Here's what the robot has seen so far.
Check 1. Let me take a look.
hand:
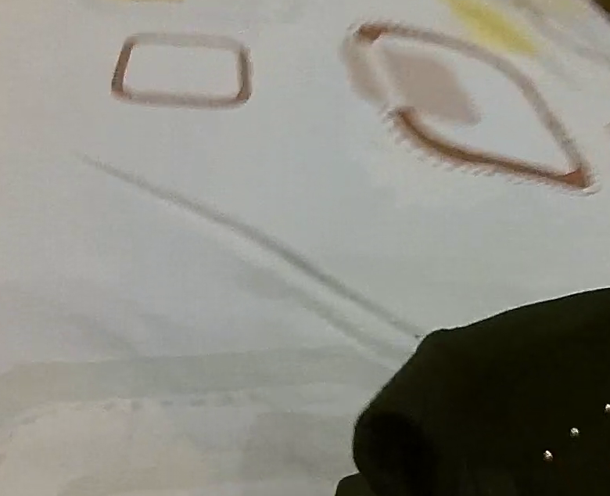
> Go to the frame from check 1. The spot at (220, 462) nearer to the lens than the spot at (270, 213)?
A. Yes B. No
A
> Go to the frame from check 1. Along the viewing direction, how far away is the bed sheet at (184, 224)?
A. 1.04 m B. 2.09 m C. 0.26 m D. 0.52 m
C
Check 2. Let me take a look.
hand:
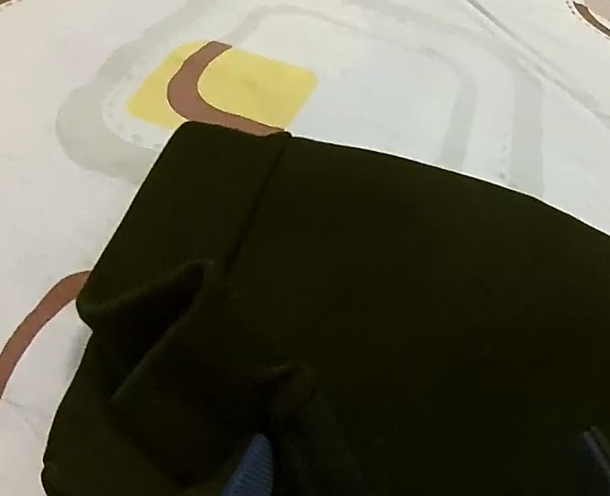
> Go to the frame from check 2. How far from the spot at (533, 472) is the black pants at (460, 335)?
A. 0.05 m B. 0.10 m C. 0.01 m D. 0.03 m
A
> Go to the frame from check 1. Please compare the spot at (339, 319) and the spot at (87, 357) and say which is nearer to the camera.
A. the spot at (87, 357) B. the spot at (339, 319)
A
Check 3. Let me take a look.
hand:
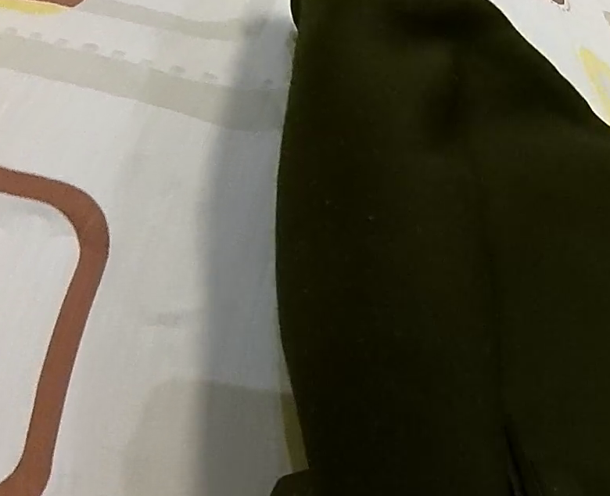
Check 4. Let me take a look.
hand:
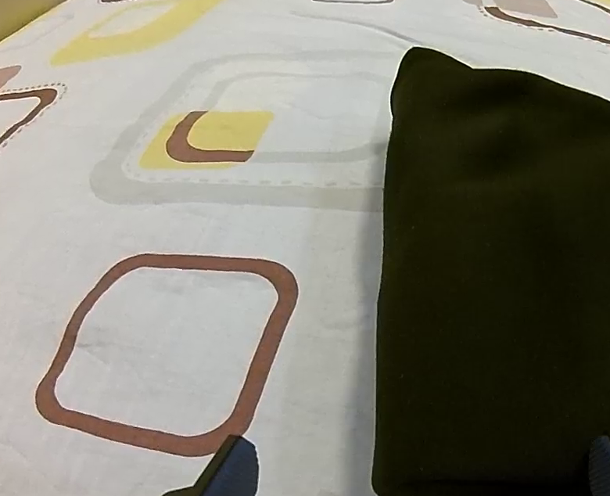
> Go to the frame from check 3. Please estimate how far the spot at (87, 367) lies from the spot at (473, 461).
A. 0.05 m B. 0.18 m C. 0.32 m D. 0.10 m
D
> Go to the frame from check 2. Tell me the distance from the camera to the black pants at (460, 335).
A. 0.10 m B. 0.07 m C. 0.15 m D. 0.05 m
C
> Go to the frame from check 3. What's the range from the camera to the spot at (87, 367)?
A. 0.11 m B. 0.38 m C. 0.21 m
A
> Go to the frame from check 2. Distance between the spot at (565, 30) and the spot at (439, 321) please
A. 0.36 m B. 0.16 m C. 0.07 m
A
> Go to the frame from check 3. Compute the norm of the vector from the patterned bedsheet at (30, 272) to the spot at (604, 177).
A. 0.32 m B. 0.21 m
B
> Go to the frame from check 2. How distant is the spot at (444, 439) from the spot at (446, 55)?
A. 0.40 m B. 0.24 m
B
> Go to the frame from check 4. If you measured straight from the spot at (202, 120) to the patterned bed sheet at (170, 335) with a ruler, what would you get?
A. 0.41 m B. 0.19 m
B
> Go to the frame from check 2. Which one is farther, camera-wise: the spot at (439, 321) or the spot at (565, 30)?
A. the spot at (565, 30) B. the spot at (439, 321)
A
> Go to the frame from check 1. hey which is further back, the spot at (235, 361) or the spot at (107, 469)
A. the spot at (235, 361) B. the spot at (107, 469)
A
